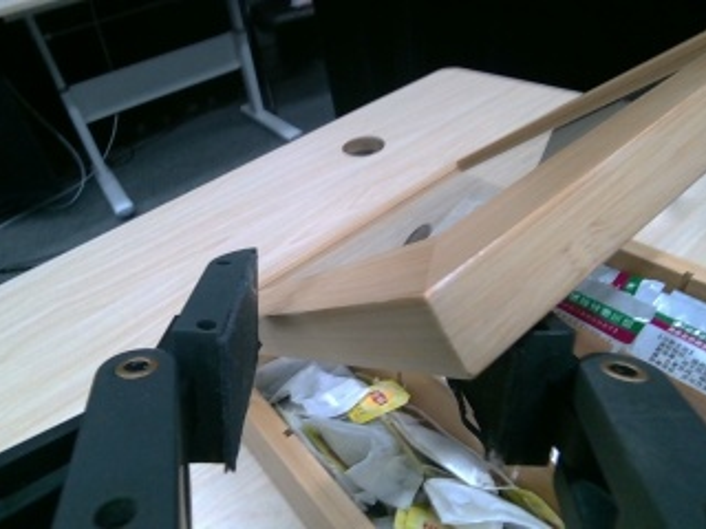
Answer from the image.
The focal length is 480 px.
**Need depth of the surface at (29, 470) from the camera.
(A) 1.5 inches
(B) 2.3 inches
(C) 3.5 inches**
B

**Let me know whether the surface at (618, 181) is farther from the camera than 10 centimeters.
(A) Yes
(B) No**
B

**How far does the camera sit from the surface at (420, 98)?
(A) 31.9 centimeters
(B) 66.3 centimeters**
B

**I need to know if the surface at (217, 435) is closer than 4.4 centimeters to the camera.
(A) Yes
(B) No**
B

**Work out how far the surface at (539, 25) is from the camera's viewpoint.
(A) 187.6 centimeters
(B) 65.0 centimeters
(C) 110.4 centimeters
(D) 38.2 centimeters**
C

